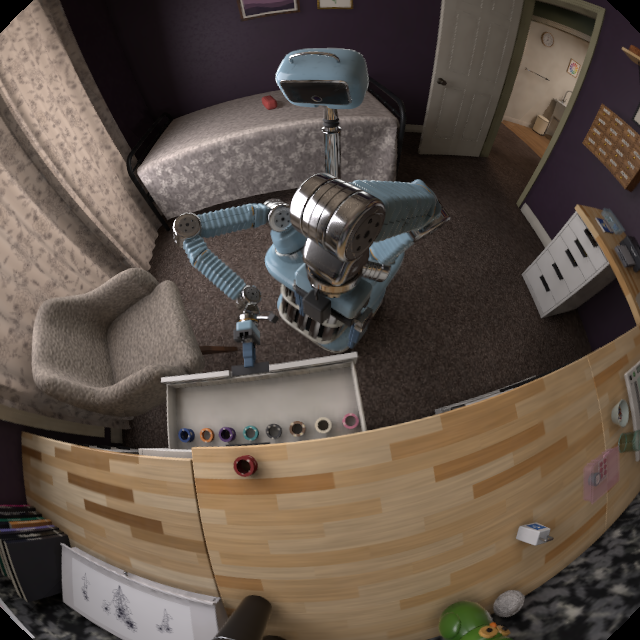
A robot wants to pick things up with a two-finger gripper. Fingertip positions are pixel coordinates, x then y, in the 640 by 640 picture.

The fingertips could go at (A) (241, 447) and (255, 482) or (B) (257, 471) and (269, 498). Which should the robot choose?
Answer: A

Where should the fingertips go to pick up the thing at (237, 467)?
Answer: [[241, 451], [253, 478]]

